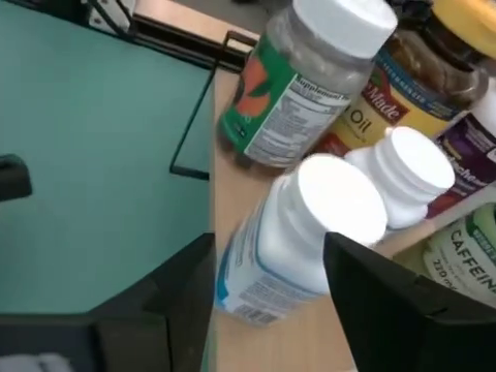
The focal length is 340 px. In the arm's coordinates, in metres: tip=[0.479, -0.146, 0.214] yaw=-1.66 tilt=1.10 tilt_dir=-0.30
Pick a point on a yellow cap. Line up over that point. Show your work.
Yellow cap: at (479, 25)
Where the gripper would land: below the picture
Gap right in the picture: about 0.093 m
Gap up in the picture: about 0.113 m
Picture right, in the arm's axes = (cos(yaw), sin(yaw)) = (cos(-1.66), sin(-1.66)) = (-0.089, -0.996)
Picture up, in the arm's axes = (-sin(yaw), cos(yaw)) = (0.996, -0.089)
Move = gap right * picture right + gap up * picture up = 0.093 * (-0.089, -0.996) + 0.113 * (0.996, -0.089) = (0.104, -0.103) m
New position = tip + move = (0.479, -0.146) + (0.104, -0.103) = (0.583, -0.249) m
Distance to move = sqrt(0.104^2 + (-0.103)^2) = 0.146 m
Lined up already (within 0.02 m)? 0.146 >= 0.02, so no
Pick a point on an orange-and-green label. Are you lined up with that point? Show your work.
Orange-and-green label: at (292, 88)
Where the gripper would land: below the picture
Gap right in the picture: about 0.016 m
Gap up in the picture: about 0.090 m
Picture right, in the arm's axes = (cos(yaw), sin(yaw)) = (cos(-1.66), sin(-1.66)) = (-0.089, -0.996)
Picture up, in the arm's axes = (-sin(yaw), cos(yaw)) = (0.996, -0.089)
Move = gap right * picture right + gap up * picture up = 0.016 * (-0.089, -0.996) + 0.090 * (0.996, -0.089) = (0.088, -0.024) m
New position = tip + move = (0.479, -0.146) + (0.088, -0.024) = (0.567, -0.170) m
Distance to move = sqrt(0.088^2 + (-0.024)^2) = 0.091 m
Lined up (within 0.02 m)? 0.091 >= 0.02, so no
